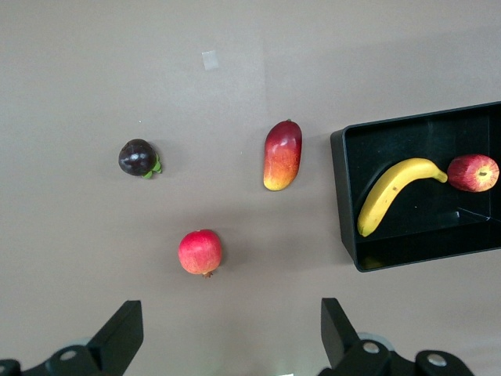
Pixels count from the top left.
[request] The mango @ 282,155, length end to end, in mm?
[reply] Around 117 mm, longest side.
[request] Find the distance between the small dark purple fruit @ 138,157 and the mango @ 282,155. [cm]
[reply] Approximately 23.7 cm.
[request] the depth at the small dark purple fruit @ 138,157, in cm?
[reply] Around 49.8 cm.
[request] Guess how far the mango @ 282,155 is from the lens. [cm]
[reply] About 50.3 cm from the camera.
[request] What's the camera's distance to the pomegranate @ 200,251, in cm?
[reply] Its depth is about 52.2 cm.
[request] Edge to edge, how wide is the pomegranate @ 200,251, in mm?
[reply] Best guess: 78 mm.
